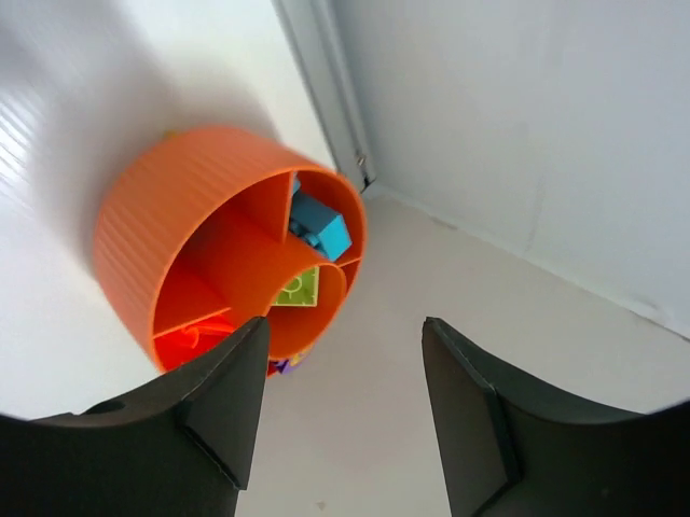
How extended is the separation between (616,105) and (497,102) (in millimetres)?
77

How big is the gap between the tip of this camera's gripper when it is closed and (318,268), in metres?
0.096

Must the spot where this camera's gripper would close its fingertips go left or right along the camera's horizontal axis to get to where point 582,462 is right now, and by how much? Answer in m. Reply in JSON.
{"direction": "right", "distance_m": 0.031}

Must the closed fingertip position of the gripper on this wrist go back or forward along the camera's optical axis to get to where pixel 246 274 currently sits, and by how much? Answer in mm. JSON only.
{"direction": "forward", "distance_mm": 71}

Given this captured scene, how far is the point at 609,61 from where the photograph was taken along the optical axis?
22.4cm

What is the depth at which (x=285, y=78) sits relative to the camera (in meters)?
0.290

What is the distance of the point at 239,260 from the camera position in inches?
8.84

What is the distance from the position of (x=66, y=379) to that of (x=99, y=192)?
0.135 meters

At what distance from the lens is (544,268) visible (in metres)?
0.391

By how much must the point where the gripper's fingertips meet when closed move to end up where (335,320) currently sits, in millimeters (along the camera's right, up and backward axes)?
(-14, -33, -262)

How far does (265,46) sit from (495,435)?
26.9 cm

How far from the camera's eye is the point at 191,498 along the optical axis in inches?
2.93

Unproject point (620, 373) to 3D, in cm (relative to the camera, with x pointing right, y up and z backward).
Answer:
(21.1, -8.6, -33.1)

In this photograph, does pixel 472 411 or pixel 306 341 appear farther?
pixel 306 341

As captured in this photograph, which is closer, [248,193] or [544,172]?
[248,193]

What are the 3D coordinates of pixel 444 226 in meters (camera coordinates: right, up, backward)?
(0.095, 0.039, -0.441)

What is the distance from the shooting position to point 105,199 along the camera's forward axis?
0.241 metres

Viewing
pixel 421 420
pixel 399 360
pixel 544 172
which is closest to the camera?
pixel 544 172

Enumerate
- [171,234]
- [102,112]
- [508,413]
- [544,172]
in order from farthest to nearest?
1. [544,172]
2. [102,112]
3. [171,234]
4. [508,413]

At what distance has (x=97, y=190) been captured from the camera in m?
0.236

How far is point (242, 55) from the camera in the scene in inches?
10.20

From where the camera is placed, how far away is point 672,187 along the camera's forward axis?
0.253 meters

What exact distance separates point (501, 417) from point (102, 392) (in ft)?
1.056

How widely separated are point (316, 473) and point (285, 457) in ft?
0.101

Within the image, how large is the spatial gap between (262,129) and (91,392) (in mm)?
224

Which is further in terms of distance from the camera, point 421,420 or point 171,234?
point 421,420

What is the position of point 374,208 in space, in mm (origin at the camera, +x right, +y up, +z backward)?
(24, 61, -471)
